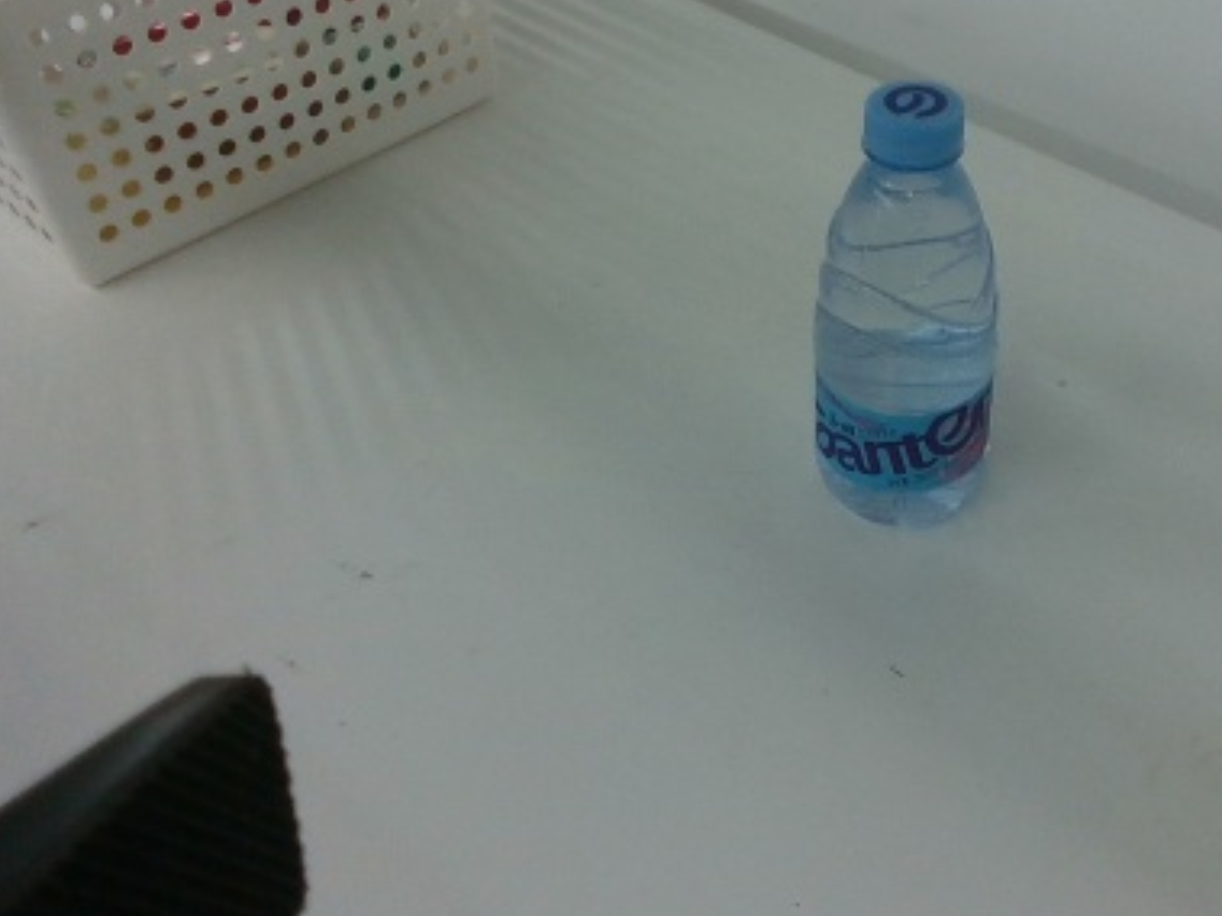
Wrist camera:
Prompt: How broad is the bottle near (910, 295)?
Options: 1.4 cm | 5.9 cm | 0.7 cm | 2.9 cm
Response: 5.9 cm

